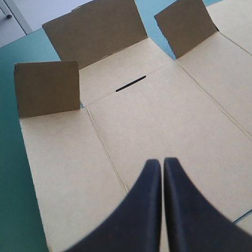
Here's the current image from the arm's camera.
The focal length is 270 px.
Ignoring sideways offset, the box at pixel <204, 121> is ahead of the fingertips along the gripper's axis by 26.6 cm.
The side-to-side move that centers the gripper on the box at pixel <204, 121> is 6.9 cm right.
